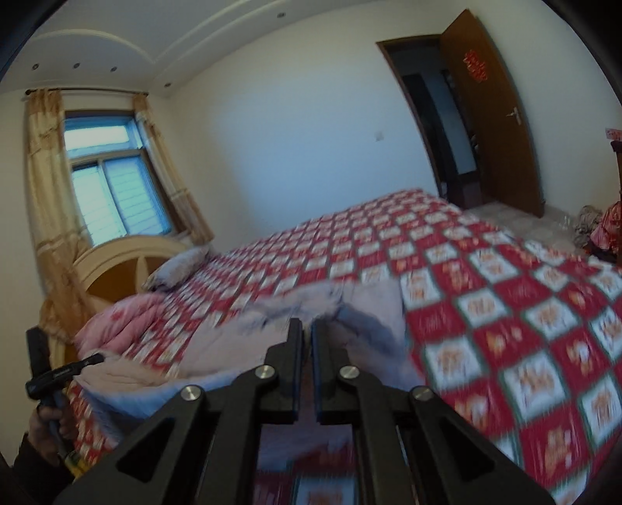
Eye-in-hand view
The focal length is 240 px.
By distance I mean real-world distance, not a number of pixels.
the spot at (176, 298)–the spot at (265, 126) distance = 1.84 m
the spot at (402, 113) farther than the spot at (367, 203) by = 0.42 m
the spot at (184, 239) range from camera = 2.07 m
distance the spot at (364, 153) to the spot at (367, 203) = 0.97 m
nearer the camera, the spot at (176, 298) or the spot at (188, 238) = The spot at (176, 298)
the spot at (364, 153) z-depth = 2.07 m
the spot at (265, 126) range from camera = 2.06 m
